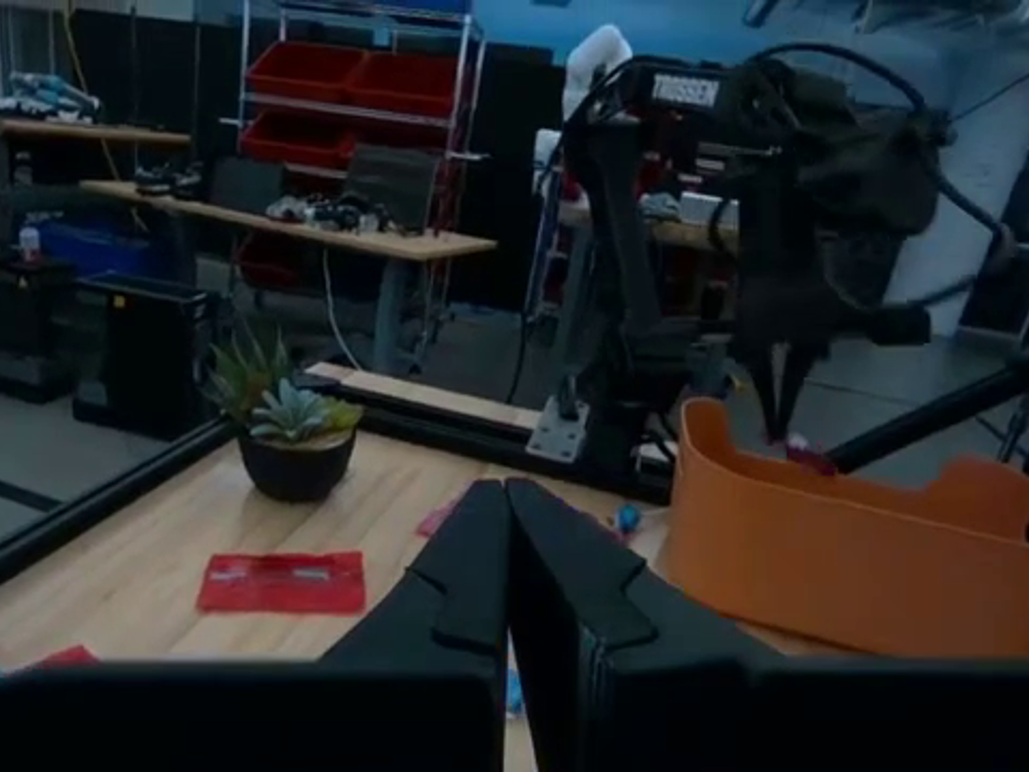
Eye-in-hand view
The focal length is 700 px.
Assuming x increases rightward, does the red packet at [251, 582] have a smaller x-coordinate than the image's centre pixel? Yes
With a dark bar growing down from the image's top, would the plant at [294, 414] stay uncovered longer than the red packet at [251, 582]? No
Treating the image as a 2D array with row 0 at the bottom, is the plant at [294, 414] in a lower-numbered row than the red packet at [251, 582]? No
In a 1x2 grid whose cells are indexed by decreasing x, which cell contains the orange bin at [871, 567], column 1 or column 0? Column 0
